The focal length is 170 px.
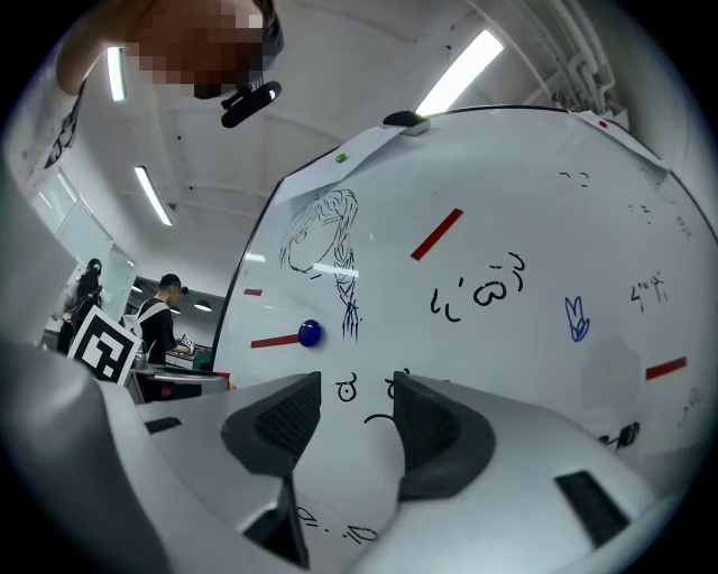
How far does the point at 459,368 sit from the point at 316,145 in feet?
9.102

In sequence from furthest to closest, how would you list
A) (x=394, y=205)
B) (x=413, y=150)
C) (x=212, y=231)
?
(x=212, y=231), (x=413, y=150), (x=394, y=205)

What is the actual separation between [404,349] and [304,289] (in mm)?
143

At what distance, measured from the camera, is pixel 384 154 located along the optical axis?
28.4 centimetres

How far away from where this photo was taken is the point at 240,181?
6.982 ft

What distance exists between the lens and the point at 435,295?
0.140 m

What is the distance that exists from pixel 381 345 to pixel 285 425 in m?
0.097

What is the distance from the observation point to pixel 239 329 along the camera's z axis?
24.7cm

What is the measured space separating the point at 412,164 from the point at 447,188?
0.094m

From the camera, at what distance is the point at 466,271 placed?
136 mm

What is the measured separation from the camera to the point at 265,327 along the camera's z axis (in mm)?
218

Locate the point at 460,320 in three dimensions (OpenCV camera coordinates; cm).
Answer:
(8.2, 2.6, 12.3)

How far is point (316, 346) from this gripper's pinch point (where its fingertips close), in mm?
74

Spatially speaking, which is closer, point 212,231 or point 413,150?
point 413,150

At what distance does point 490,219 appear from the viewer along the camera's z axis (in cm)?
14.3

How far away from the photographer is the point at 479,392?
2.57 inches

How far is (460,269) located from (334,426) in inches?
7.17

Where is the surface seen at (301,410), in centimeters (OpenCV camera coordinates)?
(-3.3, 7.0, 8.1)

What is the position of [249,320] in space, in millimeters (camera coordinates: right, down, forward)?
(-176, 52, 243)

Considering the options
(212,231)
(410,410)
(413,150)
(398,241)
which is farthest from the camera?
(212,231)

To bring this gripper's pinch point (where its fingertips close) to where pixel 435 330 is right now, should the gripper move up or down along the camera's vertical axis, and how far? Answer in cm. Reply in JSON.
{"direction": "up", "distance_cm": 1.8}

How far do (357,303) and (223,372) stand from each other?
0.266 meters

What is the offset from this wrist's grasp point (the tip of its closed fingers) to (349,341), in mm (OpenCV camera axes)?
(-2, -1, 51)

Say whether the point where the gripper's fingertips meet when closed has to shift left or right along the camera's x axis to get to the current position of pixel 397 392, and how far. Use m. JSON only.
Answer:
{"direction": "right", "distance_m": 0.032}

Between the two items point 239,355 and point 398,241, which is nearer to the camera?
point 398,241

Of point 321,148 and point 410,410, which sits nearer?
point 410,410

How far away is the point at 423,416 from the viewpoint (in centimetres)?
6.9
